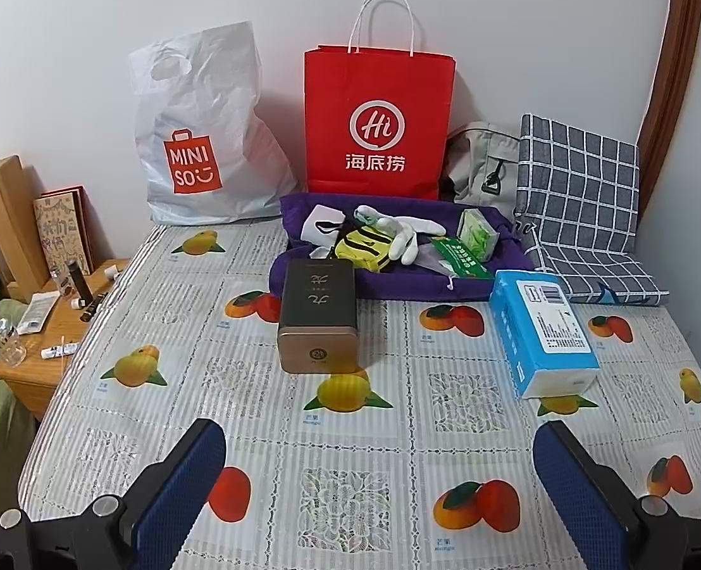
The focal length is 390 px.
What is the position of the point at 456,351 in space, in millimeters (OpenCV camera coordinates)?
(124, 77, 439)

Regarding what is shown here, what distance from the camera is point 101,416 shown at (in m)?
0.34

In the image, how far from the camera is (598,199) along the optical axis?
1.876ft

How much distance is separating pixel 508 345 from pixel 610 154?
442 millimetres

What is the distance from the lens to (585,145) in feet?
1.82

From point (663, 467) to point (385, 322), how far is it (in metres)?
0.39

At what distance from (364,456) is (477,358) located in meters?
0.18

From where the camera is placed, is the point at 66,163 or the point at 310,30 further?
the point at 66,163

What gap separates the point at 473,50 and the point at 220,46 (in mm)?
439

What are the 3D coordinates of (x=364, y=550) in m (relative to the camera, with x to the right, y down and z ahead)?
(0.008, 0.216, 0.266)

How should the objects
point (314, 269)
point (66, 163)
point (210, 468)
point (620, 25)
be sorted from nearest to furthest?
point (210, 468)
point (314, 269)
point (620, 25)
point (66, 163)

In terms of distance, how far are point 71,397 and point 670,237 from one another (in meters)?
1.07

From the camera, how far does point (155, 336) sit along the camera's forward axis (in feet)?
1.44

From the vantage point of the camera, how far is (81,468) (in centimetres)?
29.5

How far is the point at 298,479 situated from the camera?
1.035 ft

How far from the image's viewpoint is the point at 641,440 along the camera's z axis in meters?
0.33

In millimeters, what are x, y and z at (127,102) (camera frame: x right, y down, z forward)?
(-455, -374, 632)

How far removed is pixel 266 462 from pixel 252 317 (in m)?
0.19

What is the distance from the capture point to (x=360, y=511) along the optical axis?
0.29 meters

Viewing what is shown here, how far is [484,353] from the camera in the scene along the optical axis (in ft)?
1.44

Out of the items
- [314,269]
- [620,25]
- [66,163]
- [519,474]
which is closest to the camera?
[519,474]

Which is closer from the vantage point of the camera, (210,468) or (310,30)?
(210,468)

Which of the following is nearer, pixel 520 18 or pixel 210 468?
pixel 210 468
